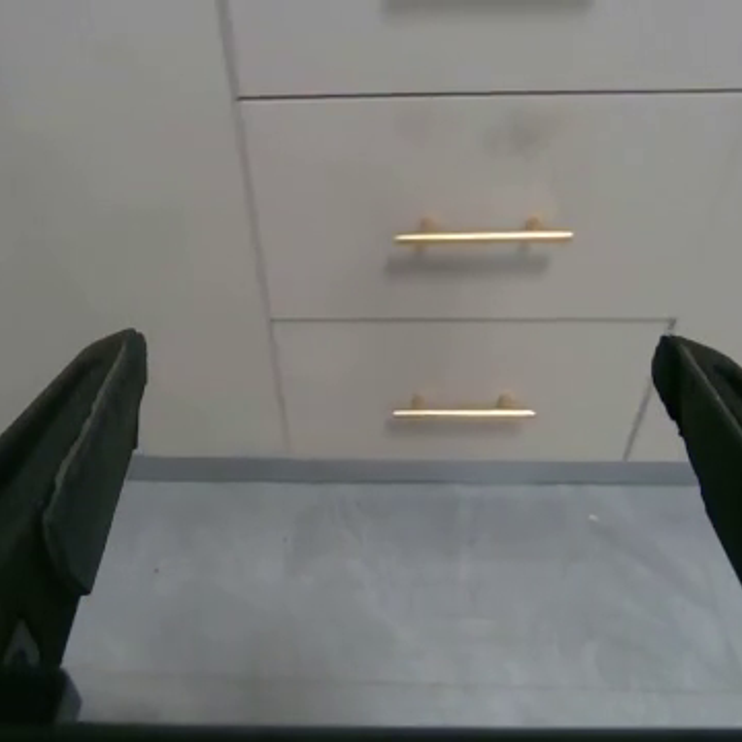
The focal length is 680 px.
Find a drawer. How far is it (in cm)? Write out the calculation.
Pixel: (571, 367)
Edge pixels: (283, 390), (644, 390)
Span in pixels = 644 - 283 = 361 px
Physical span ≈ 38.5 cm
Depth = focal length * physical span / span in pixels = 680 * 38.5 / 361 = 72.5 cm
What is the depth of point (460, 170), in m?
0.559
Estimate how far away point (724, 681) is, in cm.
70.0
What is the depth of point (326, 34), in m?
0.494
